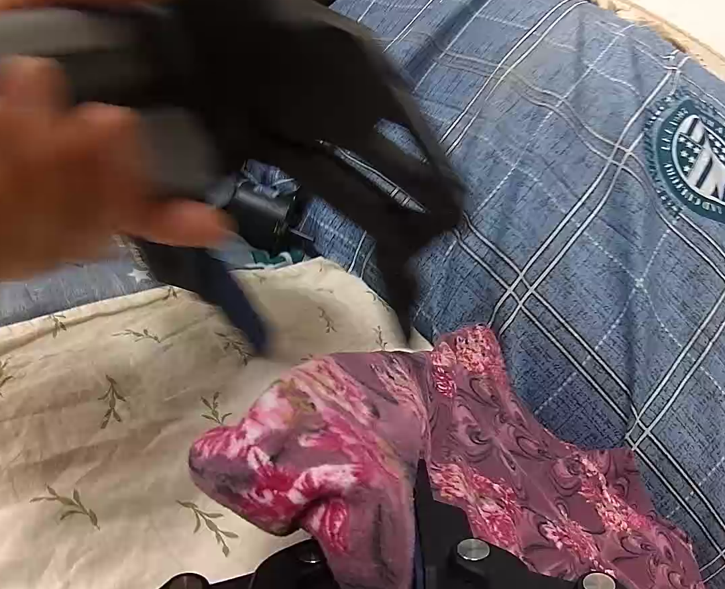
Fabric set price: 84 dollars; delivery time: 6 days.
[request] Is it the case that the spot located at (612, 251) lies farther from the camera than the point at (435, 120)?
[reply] No
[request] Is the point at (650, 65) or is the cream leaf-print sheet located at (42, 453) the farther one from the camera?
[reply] The point at (650, 65)
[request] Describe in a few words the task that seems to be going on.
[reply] handling fabric with a gripper
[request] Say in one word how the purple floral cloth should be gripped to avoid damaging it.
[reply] Gently
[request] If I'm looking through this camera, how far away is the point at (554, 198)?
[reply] 327 mm
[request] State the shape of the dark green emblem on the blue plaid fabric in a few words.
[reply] round, like a circle
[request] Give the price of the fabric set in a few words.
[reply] 84 dollars
